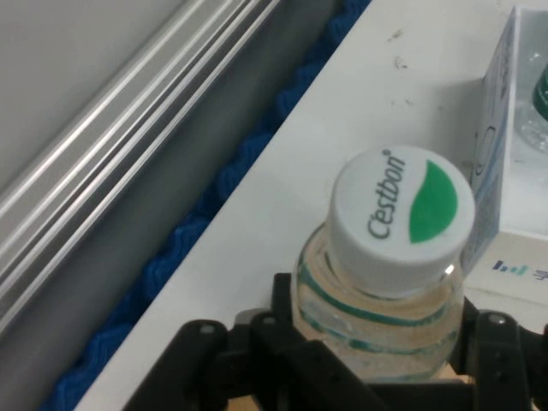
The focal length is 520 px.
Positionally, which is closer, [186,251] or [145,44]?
[145,44]

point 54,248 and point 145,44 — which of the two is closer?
point 54,248

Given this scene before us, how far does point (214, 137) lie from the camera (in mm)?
677

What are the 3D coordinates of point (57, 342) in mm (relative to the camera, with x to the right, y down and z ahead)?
(-228, 144, 550)

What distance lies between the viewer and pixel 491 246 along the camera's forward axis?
306mm

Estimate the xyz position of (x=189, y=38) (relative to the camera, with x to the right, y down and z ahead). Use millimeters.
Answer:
(-92, -181, 563)

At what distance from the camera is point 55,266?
474mm

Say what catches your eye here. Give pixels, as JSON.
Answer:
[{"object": "cap", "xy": [402, 218]}]

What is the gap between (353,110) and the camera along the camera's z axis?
44.2cm

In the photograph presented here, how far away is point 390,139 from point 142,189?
28.7cm

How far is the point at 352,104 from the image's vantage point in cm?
44.5

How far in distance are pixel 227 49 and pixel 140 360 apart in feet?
1.249

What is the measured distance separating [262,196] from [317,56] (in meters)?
0.438

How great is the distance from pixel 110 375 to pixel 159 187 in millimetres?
301

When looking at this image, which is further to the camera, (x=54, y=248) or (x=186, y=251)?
(x=186, y=251)

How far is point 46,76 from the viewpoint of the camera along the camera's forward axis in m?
0.459

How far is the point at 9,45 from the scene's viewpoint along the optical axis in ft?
1.360

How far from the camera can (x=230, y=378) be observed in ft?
0.416
